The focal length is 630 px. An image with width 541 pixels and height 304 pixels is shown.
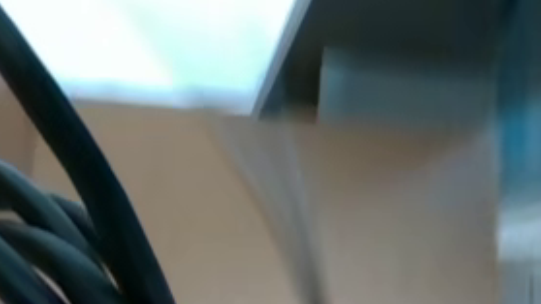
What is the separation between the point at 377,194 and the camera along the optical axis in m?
1.08

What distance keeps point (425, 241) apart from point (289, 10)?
53.1 cm

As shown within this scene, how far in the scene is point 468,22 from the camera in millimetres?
1199

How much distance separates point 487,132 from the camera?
3.666 ft

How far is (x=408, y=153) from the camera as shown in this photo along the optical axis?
3.590 feet

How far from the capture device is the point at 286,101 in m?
1.09

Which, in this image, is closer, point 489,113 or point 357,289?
point 357,289

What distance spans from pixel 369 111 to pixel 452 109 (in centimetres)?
14.6

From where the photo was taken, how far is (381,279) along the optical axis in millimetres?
1056

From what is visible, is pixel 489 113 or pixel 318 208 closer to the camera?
pixel 318 208

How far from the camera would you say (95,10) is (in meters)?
0.70

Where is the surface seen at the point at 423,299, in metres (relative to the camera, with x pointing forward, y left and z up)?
(1.059, -0.240, -0.237)

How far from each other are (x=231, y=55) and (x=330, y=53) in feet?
1.02

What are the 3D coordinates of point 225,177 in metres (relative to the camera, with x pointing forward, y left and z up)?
(1.049, 0.078, -0.042)

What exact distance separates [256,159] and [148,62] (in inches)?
10.84

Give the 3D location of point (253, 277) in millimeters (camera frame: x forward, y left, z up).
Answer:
(1029, 32, -204)

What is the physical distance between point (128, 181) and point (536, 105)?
8.847 feet

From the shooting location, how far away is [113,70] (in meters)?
0.90

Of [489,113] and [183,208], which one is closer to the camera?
[183,208]

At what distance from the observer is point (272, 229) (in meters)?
1.04

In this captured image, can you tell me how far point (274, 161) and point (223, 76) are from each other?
0.675 ft
